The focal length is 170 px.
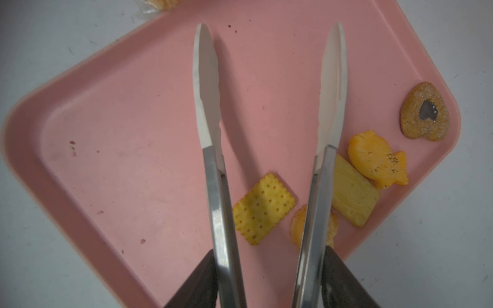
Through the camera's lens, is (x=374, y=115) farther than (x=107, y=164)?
Yes

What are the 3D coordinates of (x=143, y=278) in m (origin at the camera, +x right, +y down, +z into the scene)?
(-0.104, 0.105, 0.161)

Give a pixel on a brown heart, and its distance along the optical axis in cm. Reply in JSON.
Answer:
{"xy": [424, 111], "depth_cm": 20.8}

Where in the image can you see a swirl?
(299, 223)

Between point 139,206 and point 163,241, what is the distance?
3.9 cm

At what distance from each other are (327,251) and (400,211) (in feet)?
0.63

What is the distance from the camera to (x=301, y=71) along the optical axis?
0.19 metres

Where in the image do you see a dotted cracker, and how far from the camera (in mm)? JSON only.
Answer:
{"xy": [263, 207], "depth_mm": 167}

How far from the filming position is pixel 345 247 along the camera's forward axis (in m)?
0.18

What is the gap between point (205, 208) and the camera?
16.9 centimetres

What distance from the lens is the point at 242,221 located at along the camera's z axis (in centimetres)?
16.4

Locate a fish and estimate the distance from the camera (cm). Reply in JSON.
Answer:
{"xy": [376, 157], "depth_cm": 17.9}

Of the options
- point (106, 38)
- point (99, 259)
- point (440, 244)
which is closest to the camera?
point (99, 259)

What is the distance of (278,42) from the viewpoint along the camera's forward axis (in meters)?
0.19

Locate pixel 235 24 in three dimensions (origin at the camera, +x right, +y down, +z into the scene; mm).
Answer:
(-21, -131, 180)

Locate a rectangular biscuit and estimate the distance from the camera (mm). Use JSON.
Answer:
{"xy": [352, 194], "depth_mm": 176}

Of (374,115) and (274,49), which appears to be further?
(374,115)

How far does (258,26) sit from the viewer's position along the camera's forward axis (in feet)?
0.61

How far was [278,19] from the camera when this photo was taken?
0.19 meters

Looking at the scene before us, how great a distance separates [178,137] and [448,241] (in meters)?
0.35

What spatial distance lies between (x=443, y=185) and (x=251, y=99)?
26.5cm

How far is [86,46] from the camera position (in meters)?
0.16
